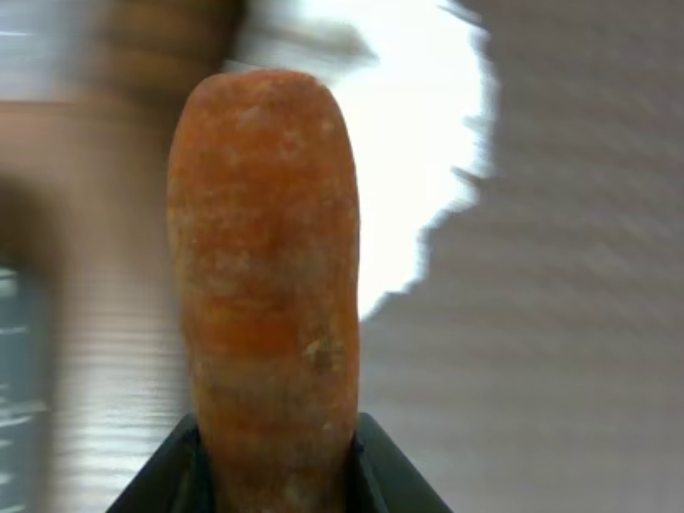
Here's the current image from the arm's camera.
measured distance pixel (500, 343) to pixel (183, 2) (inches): 7
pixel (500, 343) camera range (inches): 9
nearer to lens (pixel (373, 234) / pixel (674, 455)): pixel (373, 234)
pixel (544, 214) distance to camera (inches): 9
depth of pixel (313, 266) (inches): 3
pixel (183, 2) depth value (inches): 7
